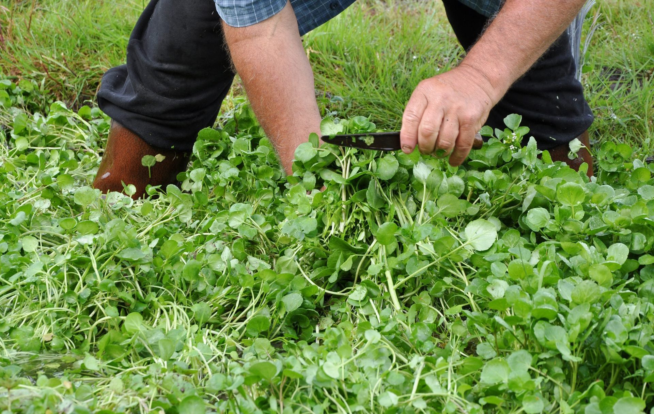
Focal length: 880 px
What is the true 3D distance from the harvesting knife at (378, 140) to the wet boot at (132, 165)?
Roughly 0.56 m
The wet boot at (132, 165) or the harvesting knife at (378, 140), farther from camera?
The wet boot
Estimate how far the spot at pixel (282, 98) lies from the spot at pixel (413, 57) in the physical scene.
Roughly 0.63 m
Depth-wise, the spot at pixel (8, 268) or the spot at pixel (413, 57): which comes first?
The spot at pixel (8, 268)
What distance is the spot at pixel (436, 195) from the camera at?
Roughly 1.17 m
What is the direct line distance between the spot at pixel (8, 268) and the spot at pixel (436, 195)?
Roughly 0.57 m
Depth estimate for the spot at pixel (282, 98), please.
Roughly 1.37 m
